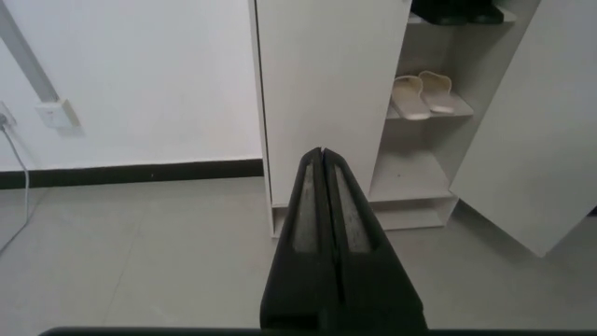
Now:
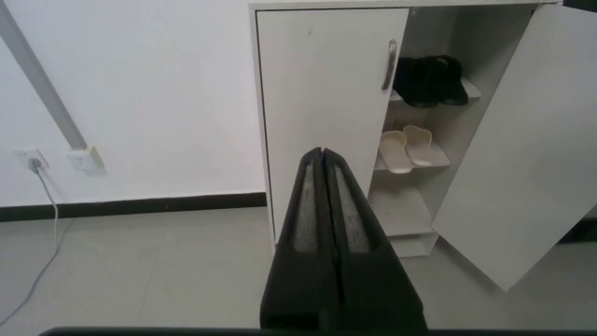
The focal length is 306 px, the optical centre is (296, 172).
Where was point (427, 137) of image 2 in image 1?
[446, 85]
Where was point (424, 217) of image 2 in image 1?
[441, 180]
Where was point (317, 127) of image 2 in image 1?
[322, 46]
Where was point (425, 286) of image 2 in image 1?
[443, 258]
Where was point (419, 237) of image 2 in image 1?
[433, 206]
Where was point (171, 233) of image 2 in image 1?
[156, 203]
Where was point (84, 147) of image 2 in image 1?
[55, 99]
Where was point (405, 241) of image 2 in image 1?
[417, 210]
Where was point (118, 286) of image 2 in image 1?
[94, 258]
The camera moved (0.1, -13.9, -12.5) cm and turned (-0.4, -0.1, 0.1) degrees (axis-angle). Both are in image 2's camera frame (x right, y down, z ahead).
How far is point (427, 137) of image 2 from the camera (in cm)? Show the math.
In image 1: (446, 85)
Lens distortion: small
With the camera's turn undone = (446, 85) rotated by (0.4, 0.1, -0.1) degrees = (447, 82)
Shift in y = 82 - 137 = -55 px
Pixels from centre = 82 - 172 = -90 px
Depth = (focal length * move down - pixels from centre * move ahead) / shift = (306 * (-13.9) - (-90) * (-12.5)) / (-55) = (-4253.4 - 1125) / (-55) = -5378.4 / (-55) = 97.8 cm
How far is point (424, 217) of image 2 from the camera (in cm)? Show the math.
In image 1: (441, 180)
Lens distortion: small
With the camera's turn undone = (441, 180) rotated by (0.4, 0.1, -0.1) degrees = (442, 178)
Shift in y = 178 - 217 = -39 px
Pixels from centre = 178 - 172 = 6 px
Depth = (focal length * move down - pixels from centre * move ahead) / shift = (306 * (-13.9) - 6 * (-12.5)) / (-39) = (-4253.4 - (-75)) / (-39) = -4178.4 / (-39) = 107.1 cm
